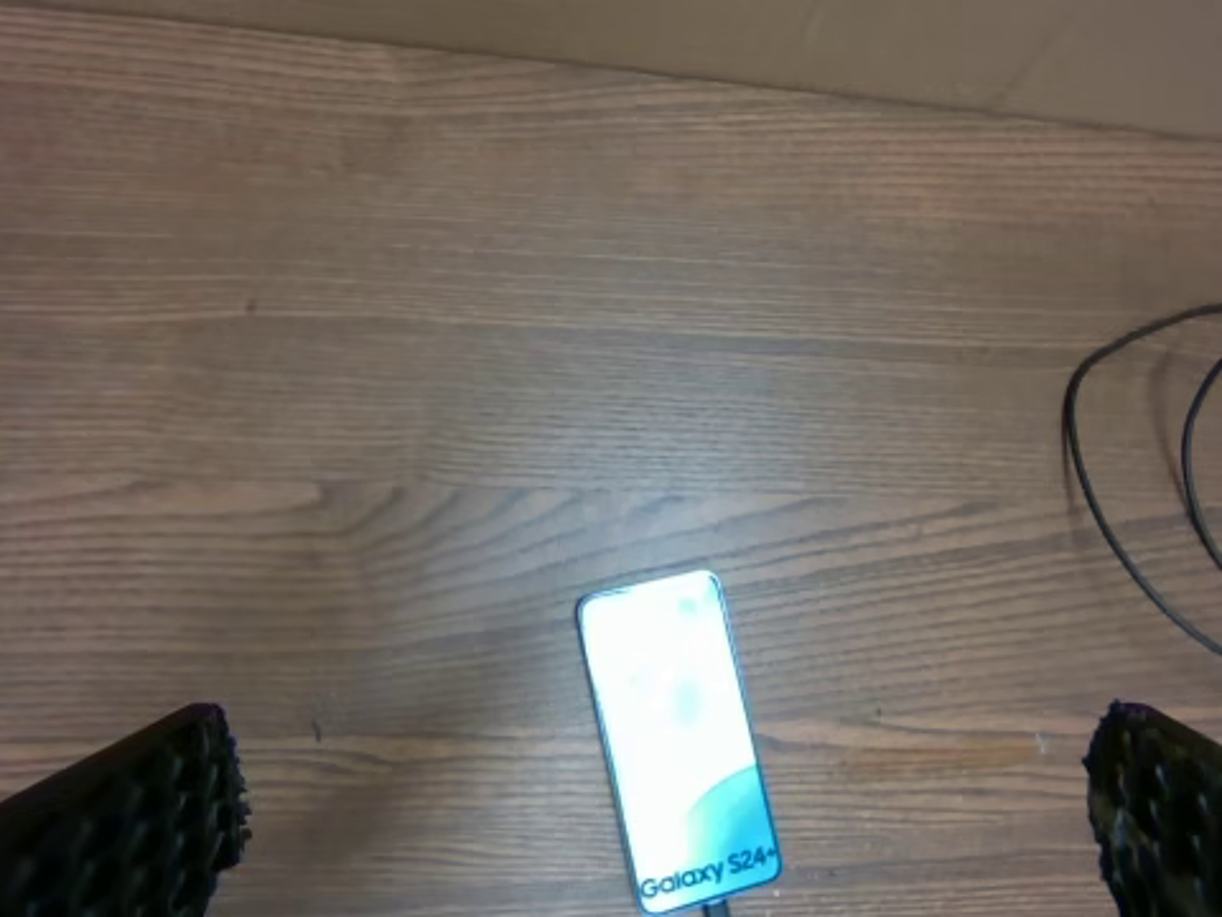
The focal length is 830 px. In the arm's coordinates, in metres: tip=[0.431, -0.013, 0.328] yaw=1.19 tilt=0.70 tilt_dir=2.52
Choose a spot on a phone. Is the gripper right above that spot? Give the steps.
Phone: pixel (655, 627)
Spot straight below the gripper: (501, 665)
Gap right in the image ≈ 0.077 m
Gap up in the image ≈ 0.020 m
Image right, in the arm's axes = (cos(yaw), sin(yaw)) = (cos(1.19), sin(1.19)) = (0.372, 0.928)
Image up, in the arm's axes = (-sin(yaw), cos(yaw)) = (-0.928, 0.372)
Move = gap right × image right + gap up × image up = 0.077 × (0.372, 0.928) + 0.020 × (-0.928, 0.372) = (0.010, 0.079) m
New position = tip + move = (0.431, -0.013) + (0.010, 0.079) = (0.441, 0.066) m
Length of the move = √(0.010² + 0.079²) = 0.080 m
Lined up (within 0.02 m)? 0.080 ≥ 0.02, so no
